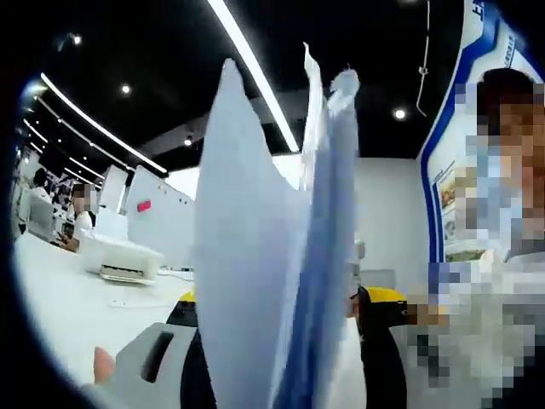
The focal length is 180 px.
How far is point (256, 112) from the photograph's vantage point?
2313 millimetres

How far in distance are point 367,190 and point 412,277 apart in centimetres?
152.3

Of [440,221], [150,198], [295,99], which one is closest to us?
[150,198]

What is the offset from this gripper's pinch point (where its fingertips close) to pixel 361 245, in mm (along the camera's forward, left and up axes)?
(160, -128, -19)

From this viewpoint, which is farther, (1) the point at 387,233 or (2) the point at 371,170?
(2) the point at 371,170

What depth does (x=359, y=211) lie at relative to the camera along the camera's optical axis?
257.6 cm

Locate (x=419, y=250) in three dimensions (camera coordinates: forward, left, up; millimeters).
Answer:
(2031, -1901, -645)

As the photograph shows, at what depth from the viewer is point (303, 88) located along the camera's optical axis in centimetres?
191.5

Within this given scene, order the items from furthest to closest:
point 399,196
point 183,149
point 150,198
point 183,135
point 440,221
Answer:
point 183,149
point 183,135
point 399,196
point 440,221
point 150,198

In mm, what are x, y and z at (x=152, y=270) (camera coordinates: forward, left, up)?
(631, 641, -309)

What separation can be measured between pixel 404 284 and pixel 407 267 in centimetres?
24.8

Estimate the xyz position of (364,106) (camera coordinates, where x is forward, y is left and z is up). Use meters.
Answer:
(1.999, -1.024, 1.324)

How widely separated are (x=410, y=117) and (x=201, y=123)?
3283mm

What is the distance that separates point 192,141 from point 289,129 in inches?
70.44

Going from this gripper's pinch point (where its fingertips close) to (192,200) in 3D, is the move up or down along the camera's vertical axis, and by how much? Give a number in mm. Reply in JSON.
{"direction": "up", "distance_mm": 92}

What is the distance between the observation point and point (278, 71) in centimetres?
168.8

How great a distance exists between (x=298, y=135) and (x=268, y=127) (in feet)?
1.662

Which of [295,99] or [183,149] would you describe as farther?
[183,149]

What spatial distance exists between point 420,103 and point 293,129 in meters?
1.968

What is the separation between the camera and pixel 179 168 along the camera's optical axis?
12.685ft

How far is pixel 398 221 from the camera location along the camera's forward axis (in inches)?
90.75

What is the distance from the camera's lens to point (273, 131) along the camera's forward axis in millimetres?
2757

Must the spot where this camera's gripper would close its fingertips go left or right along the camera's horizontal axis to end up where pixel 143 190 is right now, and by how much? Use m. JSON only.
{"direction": "left", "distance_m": 0.936}

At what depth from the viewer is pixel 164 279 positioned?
0.751 metres

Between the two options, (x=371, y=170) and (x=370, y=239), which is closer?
(x=370, y=239)

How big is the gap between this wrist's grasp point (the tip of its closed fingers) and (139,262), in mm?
856

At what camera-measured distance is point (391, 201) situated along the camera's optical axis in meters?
2.443
